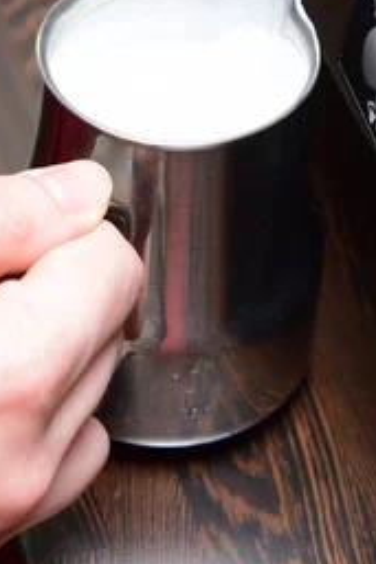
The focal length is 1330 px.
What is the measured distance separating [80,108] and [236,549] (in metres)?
0.20

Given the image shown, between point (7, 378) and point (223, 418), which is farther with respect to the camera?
point (223, 418)

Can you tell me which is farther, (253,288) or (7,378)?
(253,288)

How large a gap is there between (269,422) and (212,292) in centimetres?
11

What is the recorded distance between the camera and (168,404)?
539mm

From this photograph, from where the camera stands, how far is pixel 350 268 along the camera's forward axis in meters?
0.65

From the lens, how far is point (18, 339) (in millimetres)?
433

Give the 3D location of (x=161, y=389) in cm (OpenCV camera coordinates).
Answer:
(-1, 4, 53)

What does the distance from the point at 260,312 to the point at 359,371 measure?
11 centimetres

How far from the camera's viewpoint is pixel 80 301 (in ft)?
1.44

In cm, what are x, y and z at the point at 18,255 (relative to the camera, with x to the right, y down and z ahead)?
(-6, -1, 46)

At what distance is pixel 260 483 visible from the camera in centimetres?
57

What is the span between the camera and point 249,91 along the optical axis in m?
0.49

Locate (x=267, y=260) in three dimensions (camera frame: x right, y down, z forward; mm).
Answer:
(30, -9, 509)

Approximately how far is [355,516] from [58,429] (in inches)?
6.3

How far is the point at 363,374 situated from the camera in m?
0.61

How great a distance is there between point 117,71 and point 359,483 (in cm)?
21

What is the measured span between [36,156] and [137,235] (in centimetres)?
6

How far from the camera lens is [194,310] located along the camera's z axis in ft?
1.65

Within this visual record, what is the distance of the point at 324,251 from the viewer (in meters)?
0.61

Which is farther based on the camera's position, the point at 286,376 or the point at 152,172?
the point at 286,376
